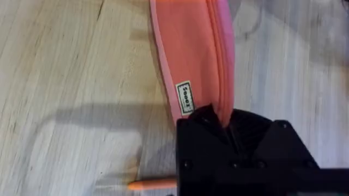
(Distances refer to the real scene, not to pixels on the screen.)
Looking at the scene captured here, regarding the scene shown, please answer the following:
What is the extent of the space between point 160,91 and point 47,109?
0.448ft

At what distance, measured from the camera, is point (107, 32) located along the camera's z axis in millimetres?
263

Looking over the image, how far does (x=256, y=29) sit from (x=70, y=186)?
13.16 inches

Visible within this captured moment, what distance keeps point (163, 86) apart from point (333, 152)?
275 mm

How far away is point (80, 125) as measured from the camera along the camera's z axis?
239 mm

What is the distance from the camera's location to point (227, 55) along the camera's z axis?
0.598ft

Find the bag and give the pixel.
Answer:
(191, 54)

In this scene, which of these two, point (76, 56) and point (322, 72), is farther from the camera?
point (322, 72)

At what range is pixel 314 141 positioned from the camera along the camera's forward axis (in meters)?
0.298

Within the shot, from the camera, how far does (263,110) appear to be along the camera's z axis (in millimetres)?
289

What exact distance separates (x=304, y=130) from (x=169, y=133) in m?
0.206

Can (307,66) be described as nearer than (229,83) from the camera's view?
No

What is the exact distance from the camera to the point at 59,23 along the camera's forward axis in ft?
0.830

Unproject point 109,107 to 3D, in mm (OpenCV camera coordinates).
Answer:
(-79, 9, 249)

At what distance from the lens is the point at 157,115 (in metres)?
0.259

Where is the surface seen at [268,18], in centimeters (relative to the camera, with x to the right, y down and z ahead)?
(15.2, -13.1, 31.8)

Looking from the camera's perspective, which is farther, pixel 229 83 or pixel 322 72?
pixel 322 72

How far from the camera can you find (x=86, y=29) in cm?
25.9
